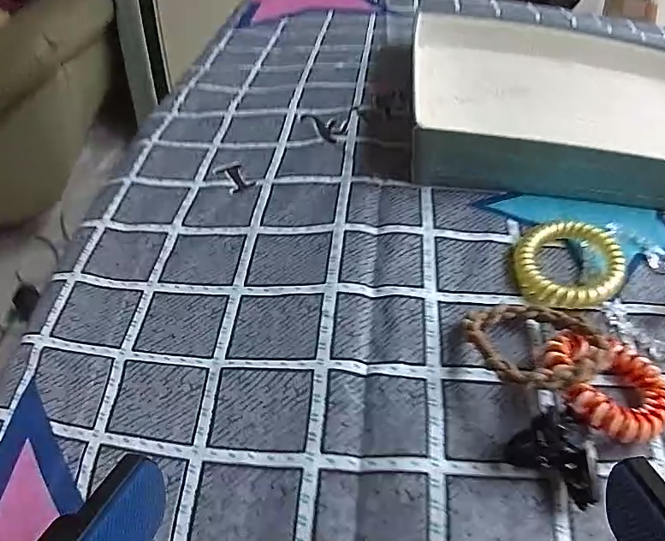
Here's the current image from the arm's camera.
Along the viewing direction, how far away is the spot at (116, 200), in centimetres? Approximately 28.2 centimetres.
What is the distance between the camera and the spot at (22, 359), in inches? I'd say 8.1 inches.
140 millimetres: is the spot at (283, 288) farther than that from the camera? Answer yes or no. yes
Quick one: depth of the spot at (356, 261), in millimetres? 237 millimetres from the camera.
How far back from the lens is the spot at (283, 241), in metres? The spot at (283, 241) sits about 0.253 metres away.
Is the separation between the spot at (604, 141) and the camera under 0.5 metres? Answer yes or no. yes
